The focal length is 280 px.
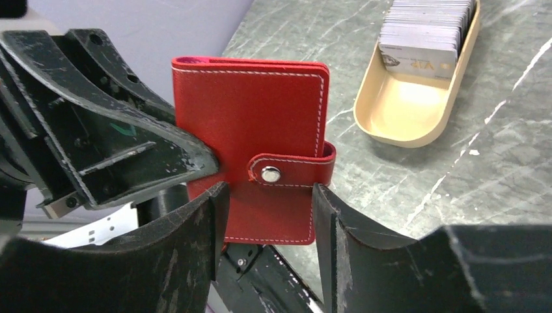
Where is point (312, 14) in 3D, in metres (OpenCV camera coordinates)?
(0.055, -0.246, 0.494)

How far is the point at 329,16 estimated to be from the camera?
1.541 feet

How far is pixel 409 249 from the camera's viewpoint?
42mm

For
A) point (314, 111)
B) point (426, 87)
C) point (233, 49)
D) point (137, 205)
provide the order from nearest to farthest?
1. point (314, 111)
2. point (426, 87)
3. point (137, 205)
4. point (233, 49)

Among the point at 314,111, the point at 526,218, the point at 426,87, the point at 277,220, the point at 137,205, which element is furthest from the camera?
the point at 137,205

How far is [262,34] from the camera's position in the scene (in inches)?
22.02

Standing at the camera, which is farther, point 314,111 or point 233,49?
point 233,49

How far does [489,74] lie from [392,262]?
36.2 cm

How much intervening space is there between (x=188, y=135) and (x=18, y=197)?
198 mm

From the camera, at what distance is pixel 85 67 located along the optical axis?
0.542 ft

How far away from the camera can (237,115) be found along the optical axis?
13.4 cm

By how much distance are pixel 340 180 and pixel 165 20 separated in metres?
0.447

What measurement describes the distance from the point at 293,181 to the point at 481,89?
29.3 centimetres

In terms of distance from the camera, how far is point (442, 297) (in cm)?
3.6

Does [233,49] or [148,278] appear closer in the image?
[148,278]

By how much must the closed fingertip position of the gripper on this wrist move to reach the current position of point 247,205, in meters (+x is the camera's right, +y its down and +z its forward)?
(-0.012, 0.008, 0.004)

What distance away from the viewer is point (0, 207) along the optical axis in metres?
0.220

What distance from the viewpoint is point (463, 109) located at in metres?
0.322

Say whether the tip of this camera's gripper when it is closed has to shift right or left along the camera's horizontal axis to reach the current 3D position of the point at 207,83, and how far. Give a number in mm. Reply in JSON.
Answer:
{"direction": "left", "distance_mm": 28}

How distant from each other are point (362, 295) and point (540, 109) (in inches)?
13.28

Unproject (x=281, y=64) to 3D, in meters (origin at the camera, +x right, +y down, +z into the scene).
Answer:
(0.000, -0.039, 0.124)

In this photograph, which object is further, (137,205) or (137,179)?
(137,205)

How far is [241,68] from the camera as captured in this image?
0.124 m

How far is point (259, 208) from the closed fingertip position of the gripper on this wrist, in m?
0.013

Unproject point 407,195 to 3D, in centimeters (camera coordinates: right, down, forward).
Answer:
(15.0, 4.8, 33.6)

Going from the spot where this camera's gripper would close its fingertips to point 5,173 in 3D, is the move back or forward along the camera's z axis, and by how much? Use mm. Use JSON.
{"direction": "forward", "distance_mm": 42}

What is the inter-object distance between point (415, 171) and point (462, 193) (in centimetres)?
5.3
